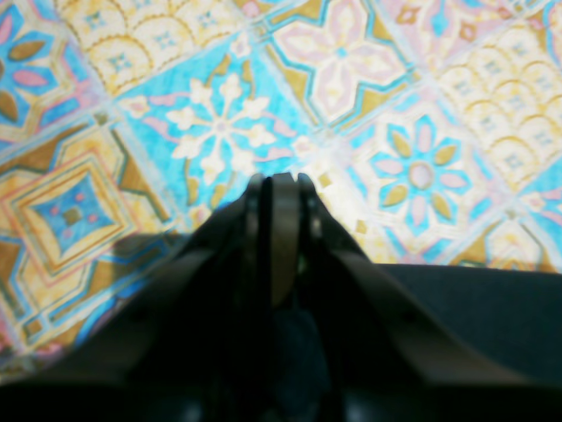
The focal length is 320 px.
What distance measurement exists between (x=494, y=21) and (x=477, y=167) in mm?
108

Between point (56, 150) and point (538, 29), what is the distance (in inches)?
12.56

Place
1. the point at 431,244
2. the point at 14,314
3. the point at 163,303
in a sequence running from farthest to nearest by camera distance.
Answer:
the point at 431,244
the point at 14,314
the point at 163,303

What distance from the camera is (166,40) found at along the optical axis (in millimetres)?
184

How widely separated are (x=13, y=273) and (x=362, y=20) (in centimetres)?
24.1

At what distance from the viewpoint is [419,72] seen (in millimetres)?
203

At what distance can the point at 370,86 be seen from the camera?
0.196 m

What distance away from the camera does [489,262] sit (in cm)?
18.6

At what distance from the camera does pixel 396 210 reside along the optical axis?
0.184 m

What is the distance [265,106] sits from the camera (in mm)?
184

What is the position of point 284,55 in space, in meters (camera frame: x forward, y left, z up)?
(0.192, -0.002, 0.093)

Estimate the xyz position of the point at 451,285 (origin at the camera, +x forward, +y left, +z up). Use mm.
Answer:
(165, -89, -39)

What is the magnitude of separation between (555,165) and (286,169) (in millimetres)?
177

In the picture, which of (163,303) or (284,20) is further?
(284,20)

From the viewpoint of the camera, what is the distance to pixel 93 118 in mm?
170

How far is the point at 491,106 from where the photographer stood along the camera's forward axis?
0.206 meters

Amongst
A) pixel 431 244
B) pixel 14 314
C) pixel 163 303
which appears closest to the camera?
pixel 163 303

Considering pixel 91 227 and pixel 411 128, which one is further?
pixel 411 128

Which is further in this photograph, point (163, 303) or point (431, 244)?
point (431, 244)

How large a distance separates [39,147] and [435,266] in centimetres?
21.9

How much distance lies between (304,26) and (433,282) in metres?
0.168

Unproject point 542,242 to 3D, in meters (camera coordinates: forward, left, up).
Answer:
(0.193, -0.160, -0.019)

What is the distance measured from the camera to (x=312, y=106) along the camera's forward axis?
0.617 ft
